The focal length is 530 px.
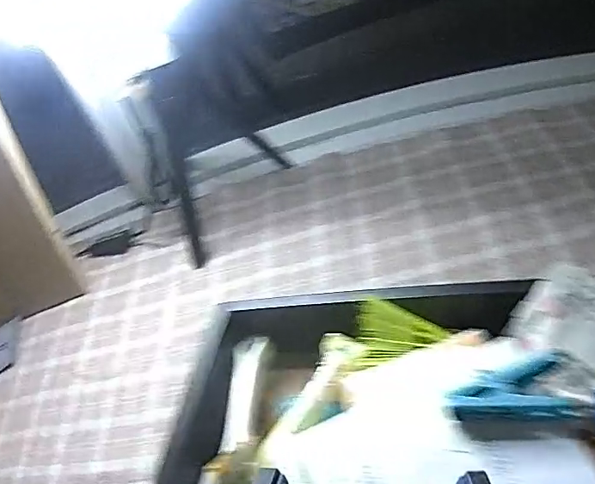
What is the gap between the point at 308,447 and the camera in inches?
8.42

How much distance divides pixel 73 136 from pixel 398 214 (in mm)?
396

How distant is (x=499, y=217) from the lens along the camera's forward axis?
39.3cm

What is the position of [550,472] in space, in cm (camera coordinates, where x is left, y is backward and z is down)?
(-9.1, -16.2, 8.1)

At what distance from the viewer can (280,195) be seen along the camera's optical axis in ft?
1.712

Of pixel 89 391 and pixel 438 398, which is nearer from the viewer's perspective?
pixel 438 398

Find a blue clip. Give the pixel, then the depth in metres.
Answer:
(510,395), 0.181 metres

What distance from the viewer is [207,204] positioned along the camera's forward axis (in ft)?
1.844

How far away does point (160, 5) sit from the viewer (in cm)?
38.9

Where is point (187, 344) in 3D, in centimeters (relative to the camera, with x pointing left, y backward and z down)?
(8.9, -41.3, 7.9)

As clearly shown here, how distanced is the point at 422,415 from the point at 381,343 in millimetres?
78

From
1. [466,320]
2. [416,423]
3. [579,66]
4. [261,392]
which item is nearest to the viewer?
[416,423]

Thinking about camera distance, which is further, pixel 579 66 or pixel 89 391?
pixel 579 66

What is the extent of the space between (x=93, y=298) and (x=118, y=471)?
22.2cm

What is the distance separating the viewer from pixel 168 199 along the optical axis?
59.7 centimetres

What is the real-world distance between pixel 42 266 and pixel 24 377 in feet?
0.381

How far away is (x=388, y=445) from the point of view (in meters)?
0.199

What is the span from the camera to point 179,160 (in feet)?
1.510
